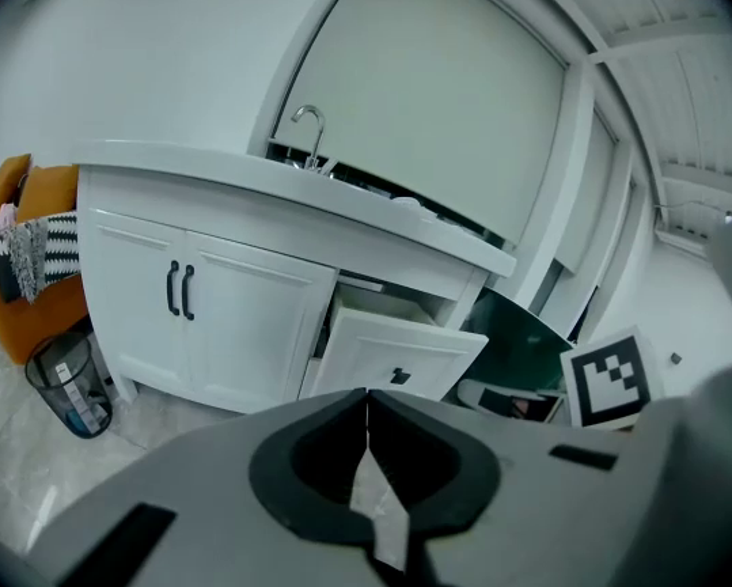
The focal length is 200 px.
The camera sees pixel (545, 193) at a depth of 103.1 centimeters.
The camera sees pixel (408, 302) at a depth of 57.7 centimeters.
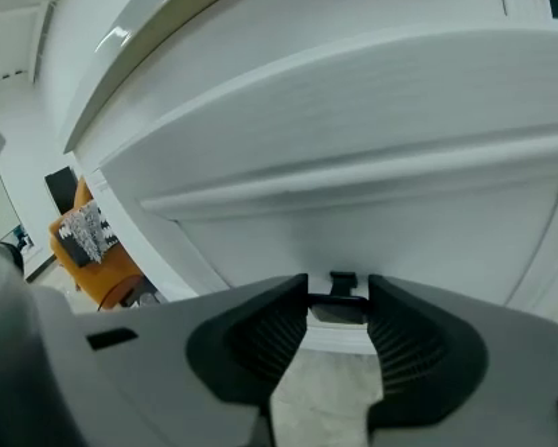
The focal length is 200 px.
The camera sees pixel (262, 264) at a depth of 12.1 centimeters.
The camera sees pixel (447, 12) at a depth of 6.1 centimeters.
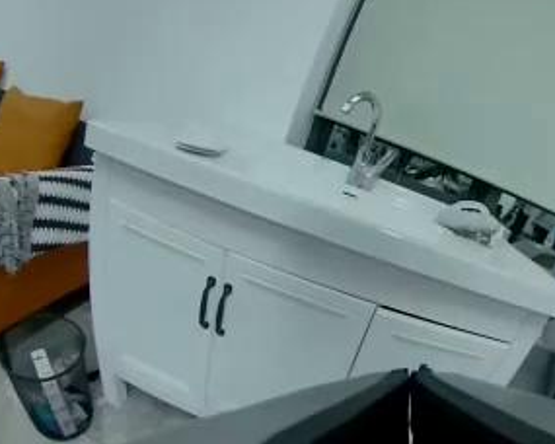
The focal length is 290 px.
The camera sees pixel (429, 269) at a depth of 42.1 centimeters.
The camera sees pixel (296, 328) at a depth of 57.6 centimeters.
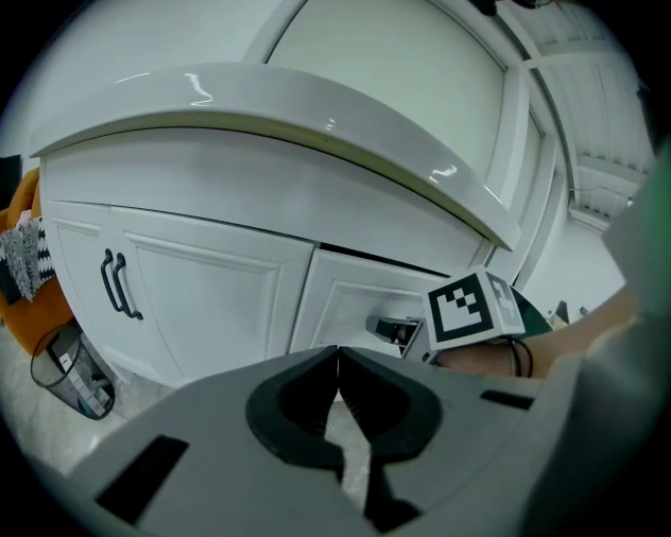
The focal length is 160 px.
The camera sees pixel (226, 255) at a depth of 16.5 centimeters.
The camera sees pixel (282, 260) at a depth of 18.3 centimeters.
